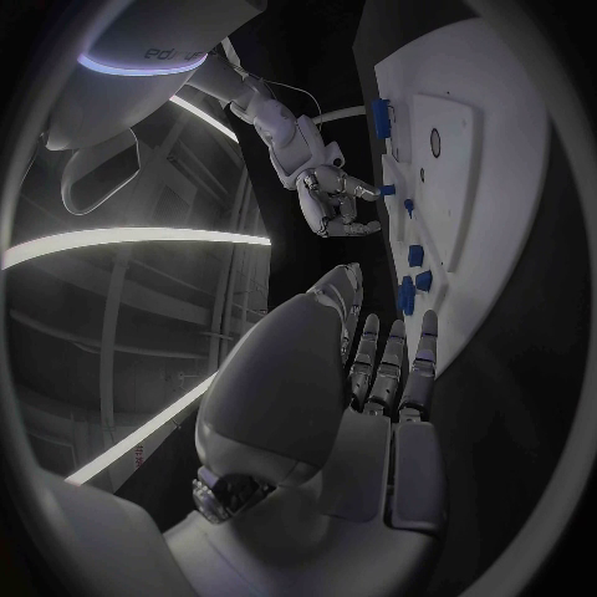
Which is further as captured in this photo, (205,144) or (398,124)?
(205,144)

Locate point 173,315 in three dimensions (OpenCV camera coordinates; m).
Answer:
(-1.825, 0.196, 1.991)

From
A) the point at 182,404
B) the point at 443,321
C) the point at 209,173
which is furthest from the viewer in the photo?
the point at 209,173

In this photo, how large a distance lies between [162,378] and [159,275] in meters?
1.271

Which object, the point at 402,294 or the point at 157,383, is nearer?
the point at 402,294

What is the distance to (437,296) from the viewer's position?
0.470ft

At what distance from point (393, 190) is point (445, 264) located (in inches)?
7.76

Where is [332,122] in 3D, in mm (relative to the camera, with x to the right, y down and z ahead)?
(240, -1086, 1019)

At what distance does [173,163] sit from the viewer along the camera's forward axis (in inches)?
68.20

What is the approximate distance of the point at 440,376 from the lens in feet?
0.506

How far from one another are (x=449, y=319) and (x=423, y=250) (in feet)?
0.253

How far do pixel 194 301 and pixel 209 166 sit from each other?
1904mm

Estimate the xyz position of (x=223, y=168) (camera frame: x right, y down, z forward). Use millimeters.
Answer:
(-1474, -1955, 2618)

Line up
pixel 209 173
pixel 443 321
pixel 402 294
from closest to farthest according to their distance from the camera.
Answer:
pixel 443 321 < pixel 402 294 < pixel 209 173

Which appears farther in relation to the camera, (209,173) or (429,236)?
(209,173)

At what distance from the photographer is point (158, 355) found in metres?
1.833

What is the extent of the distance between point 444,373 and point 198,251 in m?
3.028

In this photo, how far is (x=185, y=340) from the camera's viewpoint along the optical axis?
7.635ft

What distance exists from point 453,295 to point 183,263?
2887 millimetres

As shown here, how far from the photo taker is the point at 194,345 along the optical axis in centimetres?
249.2

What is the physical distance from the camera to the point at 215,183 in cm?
249.5

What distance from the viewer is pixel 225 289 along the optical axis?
270.3cm

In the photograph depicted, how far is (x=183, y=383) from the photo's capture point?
2319 millimetres
